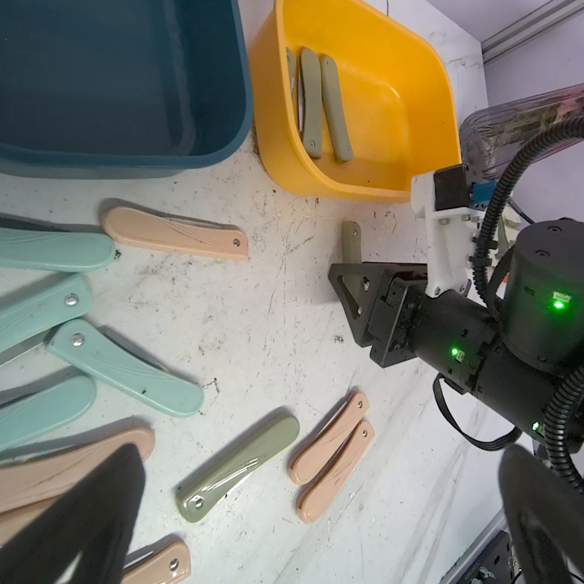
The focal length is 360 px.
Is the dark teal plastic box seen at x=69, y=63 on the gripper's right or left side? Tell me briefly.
Going by the photo, left.

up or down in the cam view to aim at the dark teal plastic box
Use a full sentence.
Head up to aim at the dark teal plastic box.

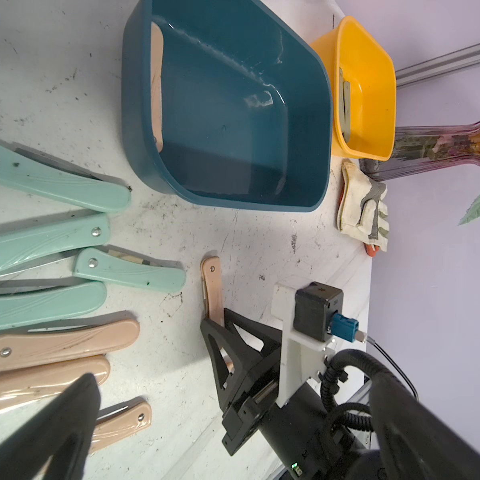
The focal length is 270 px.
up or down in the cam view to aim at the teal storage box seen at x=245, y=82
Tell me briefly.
Head up to aim at the teal storage box.

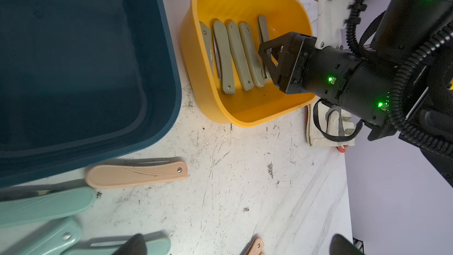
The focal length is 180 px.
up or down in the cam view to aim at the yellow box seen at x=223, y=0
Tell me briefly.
Head up to aim at the yellow box.

